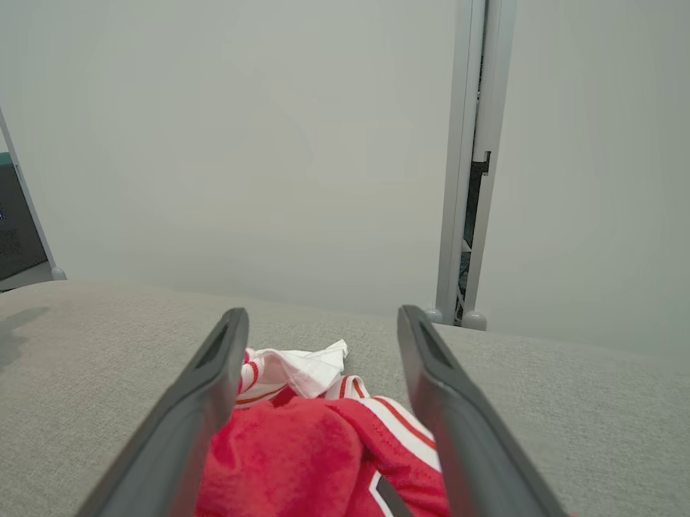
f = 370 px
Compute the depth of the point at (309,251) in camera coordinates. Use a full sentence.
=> Measured from the camera, the point at (309,251) is 0.691 m away.
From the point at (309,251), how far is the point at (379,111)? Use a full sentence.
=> A straight line from the point at (309,251) to the point at (379,111) would be 0.263 m long.
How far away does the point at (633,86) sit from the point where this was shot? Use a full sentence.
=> From the lens, the point at (633,86) is about 0.482 m away.
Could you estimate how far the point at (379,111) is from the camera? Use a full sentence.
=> In camera coordinates, the point at (379,111) has a depth of 0.576 m.
